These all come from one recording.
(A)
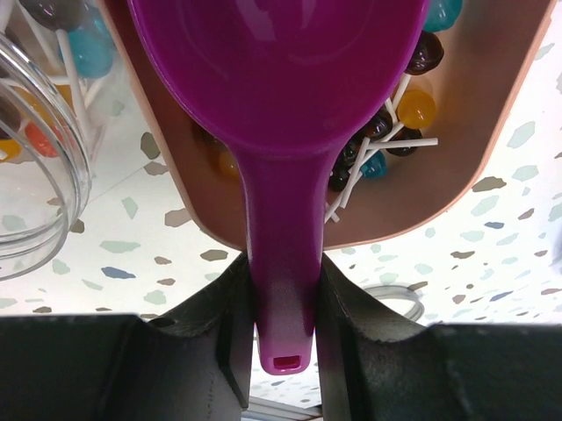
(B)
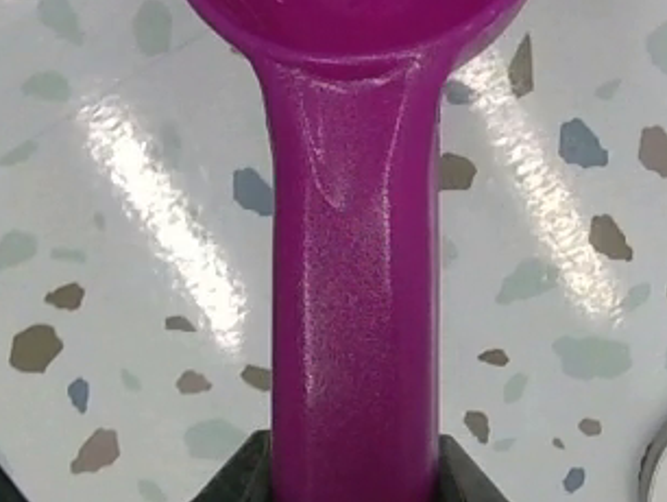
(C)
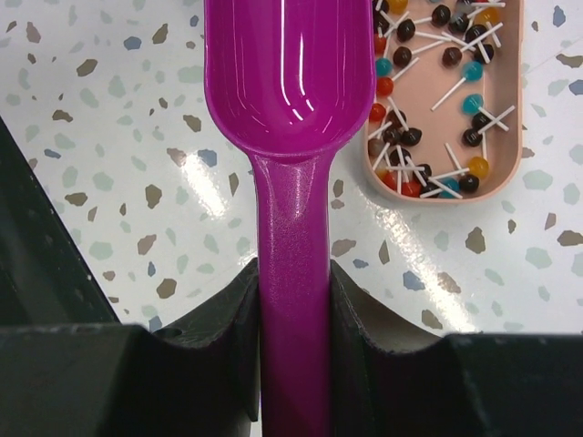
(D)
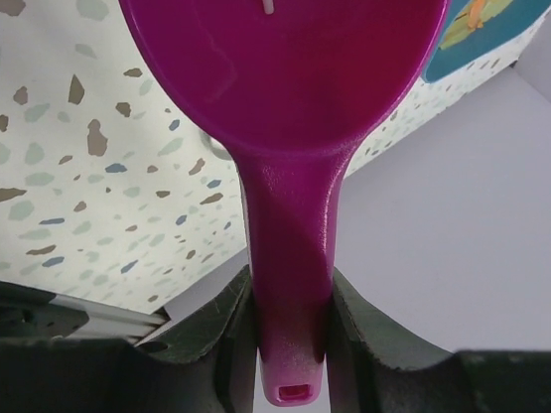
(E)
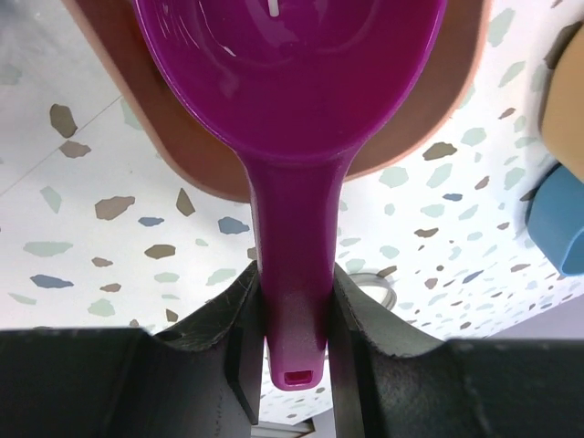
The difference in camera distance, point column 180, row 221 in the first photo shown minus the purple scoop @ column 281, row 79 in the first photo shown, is 10 centimeters.
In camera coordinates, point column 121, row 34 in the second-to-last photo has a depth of 20 centimeters.
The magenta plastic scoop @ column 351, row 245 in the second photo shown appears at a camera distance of 11 centimeters.
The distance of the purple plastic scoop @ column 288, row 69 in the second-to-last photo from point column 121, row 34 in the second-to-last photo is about 15 centimeters.
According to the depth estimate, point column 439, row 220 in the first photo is 21 centimeters from the camera.
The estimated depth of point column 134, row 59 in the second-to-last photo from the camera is 21 centimeters.
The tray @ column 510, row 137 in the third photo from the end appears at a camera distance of 24 centimeters.
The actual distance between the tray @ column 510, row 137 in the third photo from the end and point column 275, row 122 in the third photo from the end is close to 18 centimeters.
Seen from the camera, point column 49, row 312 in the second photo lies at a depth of 28 centimeters.
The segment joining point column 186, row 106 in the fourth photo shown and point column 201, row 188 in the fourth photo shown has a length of 29 centimeters.
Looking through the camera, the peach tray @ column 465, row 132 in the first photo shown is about 12 centimeters away.
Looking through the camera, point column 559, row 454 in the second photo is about 29 centimeters away.
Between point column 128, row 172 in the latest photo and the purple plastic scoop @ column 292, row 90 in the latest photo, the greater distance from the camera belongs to point column 128, row 172 in the latest photo.
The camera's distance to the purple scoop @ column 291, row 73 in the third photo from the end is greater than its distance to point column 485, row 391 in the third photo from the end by 11 centimeters.
